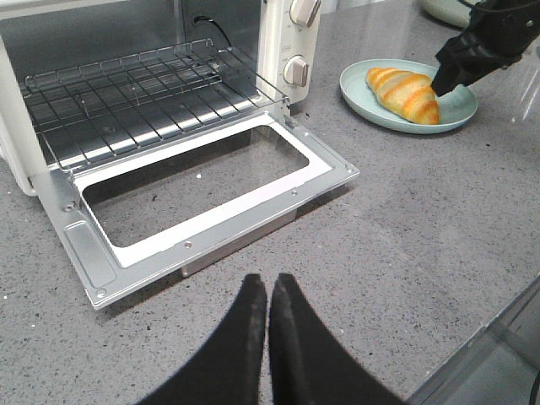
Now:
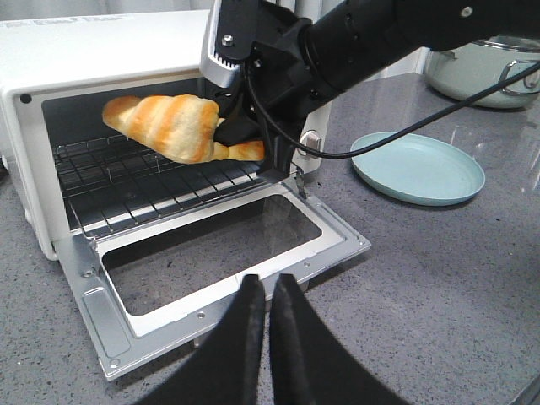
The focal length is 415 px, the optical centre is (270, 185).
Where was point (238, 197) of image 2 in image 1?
[222, 128]
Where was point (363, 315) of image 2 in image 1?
[351, 241]
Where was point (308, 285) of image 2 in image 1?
[296, 214]
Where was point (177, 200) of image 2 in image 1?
[158, 132]
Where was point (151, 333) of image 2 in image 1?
[137, 263]
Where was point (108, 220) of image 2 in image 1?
[86, 154]
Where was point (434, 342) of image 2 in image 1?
[420, 264]
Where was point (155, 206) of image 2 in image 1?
[135, 139]
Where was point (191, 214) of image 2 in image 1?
[174, 147]
